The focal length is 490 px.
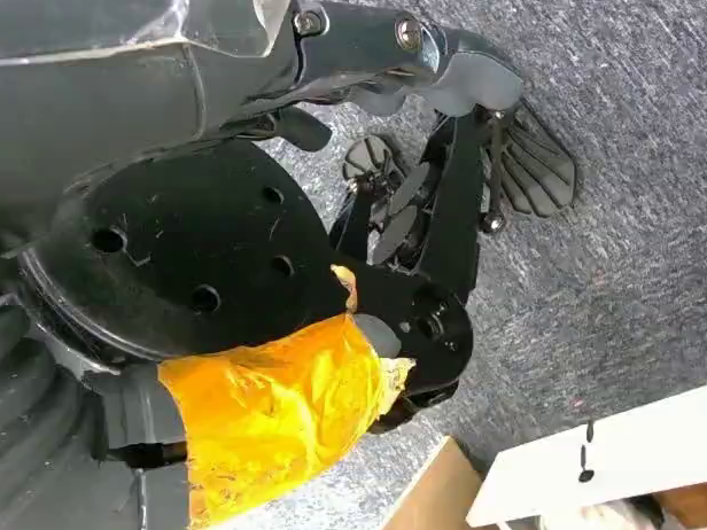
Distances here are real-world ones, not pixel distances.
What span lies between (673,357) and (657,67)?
1.102ft

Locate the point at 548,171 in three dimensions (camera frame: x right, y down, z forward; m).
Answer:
(0.232, -0.111, 0.571)

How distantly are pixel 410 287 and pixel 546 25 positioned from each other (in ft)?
1.329

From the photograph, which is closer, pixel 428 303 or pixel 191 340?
pixel 191 340

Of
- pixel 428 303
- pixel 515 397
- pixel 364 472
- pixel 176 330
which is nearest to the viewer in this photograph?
pixel 176 330

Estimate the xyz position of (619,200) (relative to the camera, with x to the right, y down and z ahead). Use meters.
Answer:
(0.305, -0.074, 0.544)

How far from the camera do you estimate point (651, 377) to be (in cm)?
59.2

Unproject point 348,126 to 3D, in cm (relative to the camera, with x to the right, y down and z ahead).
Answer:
(-0.6, -20.0, 71.6)

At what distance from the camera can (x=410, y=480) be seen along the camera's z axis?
2.994ft

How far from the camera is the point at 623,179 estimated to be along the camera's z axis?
21.05 inches

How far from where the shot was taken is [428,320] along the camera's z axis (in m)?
0.302

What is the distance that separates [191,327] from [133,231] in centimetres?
3.4

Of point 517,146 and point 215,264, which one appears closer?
point 215,264

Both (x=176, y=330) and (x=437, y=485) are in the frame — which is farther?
(x=437, y=485)

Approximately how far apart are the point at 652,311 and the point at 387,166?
38.5cm

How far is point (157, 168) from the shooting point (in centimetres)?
16.5

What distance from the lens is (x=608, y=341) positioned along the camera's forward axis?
1.991ft

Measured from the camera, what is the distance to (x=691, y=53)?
46.5 centimetres

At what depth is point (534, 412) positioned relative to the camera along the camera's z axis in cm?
70.9

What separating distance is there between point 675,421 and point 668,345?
88 mm

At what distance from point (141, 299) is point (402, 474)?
87.8cm

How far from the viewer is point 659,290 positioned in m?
0.551

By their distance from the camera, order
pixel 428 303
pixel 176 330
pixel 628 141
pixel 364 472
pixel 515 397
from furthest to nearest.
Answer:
pixel 364 472 > pixel 515 397 > pixel 628 141 > pixel 428 303 > pixel 176 330
